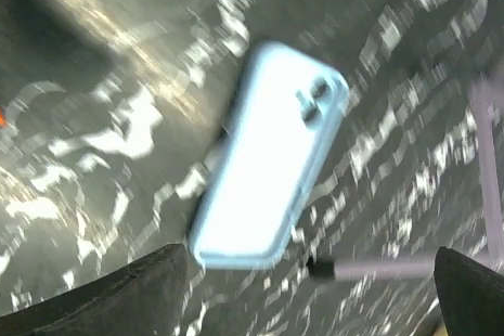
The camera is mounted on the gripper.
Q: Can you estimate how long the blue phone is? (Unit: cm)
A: 16.1
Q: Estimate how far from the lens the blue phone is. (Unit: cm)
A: 28.2
